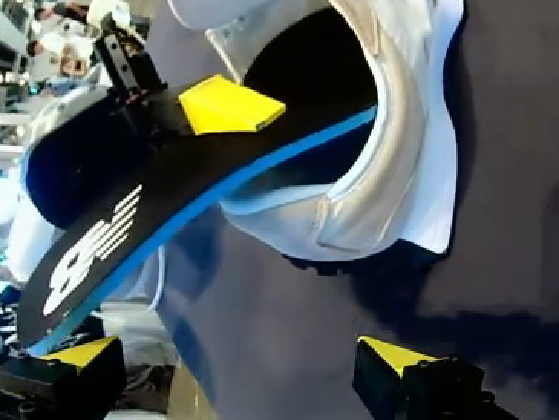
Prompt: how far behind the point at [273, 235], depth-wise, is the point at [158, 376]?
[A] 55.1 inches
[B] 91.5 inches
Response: [B]

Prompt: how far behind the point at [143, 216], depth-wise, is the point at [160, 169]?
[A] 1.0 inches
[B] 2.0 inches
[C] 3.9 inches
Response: [A]

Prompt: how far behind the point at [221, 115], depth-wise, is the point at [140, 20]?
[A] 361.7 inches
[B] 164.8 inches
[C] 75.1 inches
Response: [C]

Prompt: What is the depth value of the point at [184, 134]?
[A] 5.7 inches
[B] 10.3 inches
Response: [A]

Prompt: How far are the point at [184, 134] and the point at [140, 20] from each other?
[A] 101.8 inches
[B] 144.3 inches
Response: [A]

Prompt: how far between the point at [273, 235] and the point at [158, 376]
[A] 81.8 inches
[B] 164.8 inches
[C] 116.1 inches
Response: [C]

